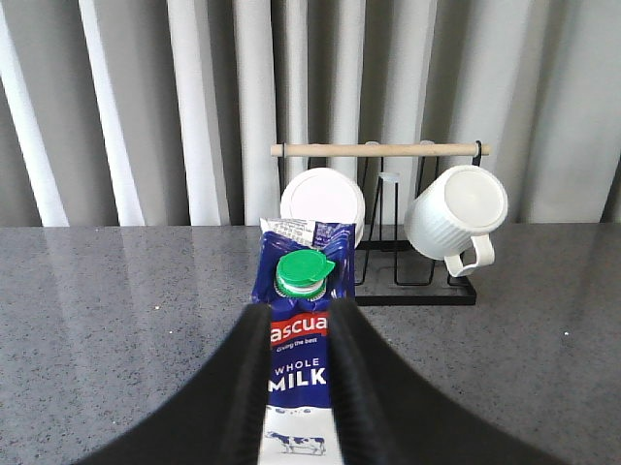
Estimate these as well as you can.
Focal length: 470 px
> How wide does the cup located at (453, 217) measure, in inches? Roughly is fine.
roughly 4 in
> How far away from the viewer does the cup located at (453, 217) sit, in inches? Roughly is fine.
About 18 in.
